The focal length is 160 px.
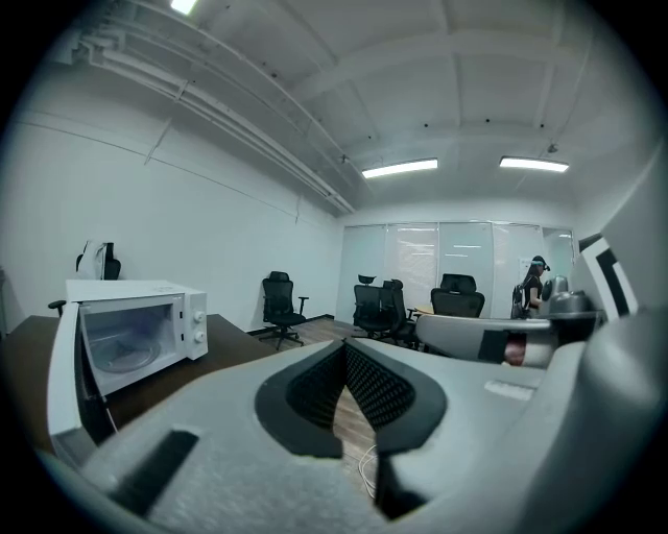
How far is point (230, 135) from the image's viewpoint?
1.615 m

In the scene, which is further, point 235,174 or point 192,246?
point 235,174

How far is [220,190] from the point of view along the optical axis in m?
1.678

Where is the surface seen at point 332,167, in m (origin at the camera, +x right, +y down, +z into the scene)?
(-0.157, -2.116, 3.118)

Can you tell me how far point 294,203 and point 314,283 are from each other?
5.555 ft

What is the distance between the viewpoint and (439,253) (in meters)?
2.810

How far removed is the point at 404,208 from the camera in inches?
127.79

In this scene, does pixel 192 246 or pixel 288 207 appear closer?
pixel 192 246

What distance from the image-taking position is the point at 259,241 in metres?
2.256

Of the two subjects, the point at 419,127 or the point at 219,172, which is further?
the point at 419,127

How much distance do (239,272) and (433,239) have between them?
3481 mm

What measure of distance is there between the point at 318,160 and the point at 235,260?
2.568 m

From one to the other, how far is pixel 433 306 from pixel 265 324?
2.466m

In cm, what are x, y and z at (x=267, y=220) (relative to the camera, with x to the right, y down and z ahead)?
(-115.3, -70.3, 235.2)

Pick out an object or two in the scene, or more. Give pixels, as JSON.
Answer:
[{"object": "microwave", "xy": [157, 297]}, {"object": "glass turntable plate", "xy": [122, 357]}, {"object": "person", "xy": [538, 282]}]

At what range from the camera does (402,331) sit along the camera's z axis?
1.924 metres

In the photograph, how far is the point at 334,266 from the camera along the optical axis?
13.144 feet

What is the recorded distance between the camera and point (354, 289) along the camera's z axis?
2.708m
